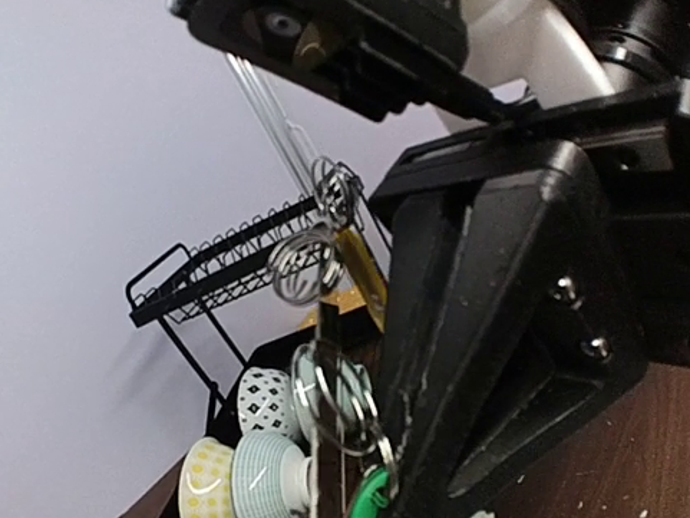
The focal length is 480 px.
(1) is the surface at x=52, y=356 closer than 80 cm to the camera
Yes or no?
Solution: Yes.
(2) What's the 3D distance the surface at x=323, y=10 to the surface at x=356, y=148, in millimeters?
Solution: Roughly 781 mm.
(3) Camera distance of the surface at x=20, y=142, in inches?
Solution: Roughly 23.1 in.
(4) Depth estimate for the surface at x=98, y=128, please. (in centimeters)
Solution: Roughly 67.4 cm.
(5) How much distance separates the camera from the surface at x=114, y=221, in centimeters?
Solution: Roughly 67.4 cm.
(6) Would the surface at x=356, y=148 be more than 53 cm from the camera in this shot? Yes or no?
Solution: Yes.
